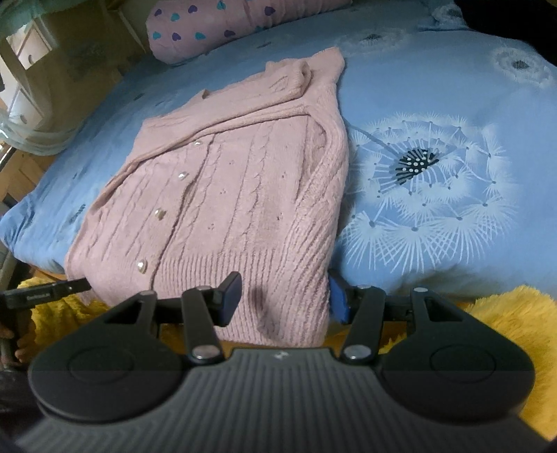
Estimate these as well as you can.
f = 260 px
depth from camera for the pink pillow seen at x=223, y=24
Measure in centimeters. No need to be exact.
77 centimeters
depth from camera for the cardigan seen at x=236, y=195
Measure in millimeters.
247 millimeters
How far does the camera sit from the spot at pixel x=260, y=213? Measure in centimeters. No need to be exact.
22 centimeters
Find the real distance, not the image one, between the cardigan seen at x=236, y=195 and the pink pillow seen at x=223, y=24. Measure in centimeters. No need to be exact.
90 centimeters
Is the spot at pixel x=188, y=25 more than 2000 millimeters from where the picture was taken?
no
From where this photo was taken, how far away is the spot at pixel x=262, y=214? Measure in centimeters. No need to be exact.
22 centimeters
